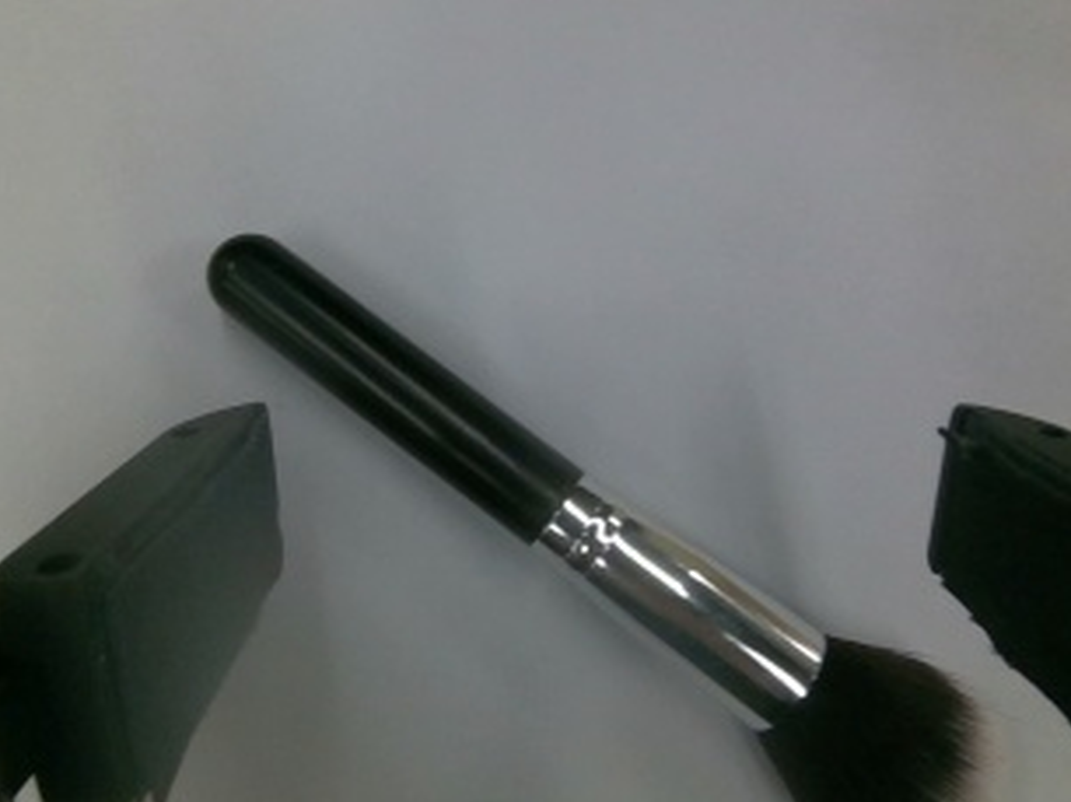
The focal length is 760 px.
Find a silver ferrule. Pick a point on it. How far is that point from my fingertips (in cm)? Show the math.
Where the fingertips would meet: pixel (598, 431), depth ≈ 11.2 cm
Silver ferrule: pixel (747, 646), depth ≈ 12.9 cm
Ahead = object depth − fingertip depth = 12.9 − 11.2 = 1.7 cm
Right of the fingertips ≈ 2.7 cm
Down from the fingertips ≈ 3.8 cm
Total distance = √(ahead² + right² + down²) = √(1.7² + 2.7² + 3.8²) = 5.0 cm
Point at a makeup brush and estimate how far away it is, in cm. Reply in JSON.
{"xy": [862, 716], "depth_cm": 12.4}
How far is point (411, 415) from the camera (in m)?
0.14
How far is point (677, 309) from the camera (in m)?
0.15
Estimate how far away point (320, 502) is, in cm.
14.9
